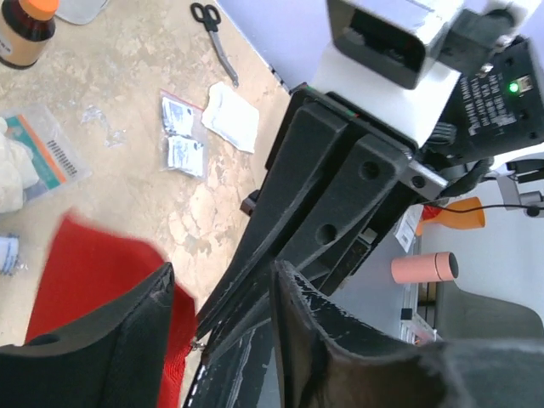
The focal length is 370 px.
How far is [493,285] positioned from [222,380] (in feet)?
8.282

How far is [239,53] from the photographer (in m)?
0.658

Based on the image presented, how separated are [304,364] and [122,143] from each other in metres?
0.420

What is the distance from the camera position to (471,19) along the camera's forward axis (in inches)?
4.85

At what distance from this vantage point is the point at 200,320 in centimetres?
16.2

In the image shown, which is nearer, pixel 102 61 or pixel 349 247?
pixel 349 247

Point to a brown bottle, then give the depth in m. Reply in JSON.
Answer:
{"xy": [23, 30], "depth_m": 0.320}

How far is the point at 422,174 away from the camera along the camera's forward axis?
16.1 cm

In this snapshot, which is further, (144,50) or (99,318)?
(144,50)

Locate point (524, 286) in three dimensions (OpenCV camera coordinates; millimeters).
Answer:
(1582, 524, 2386)

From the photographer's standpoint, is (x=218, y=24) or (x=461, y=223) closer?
(x=218, y=24)

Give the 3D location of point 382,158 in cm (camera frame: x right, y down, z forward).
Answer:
(4.4, -1.8, 14.9)

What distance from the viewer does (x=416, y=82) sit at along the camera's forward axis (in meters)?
0.148

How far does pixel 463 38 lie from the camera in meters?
0.125

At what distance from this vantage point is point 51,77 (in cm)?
39.3

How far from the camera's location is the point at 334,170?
0.166 m

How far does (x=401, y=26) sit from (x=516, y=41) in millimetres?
114

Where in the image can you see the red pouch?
[93,268]

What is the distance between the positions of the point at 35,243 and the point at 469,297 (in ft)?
8.920
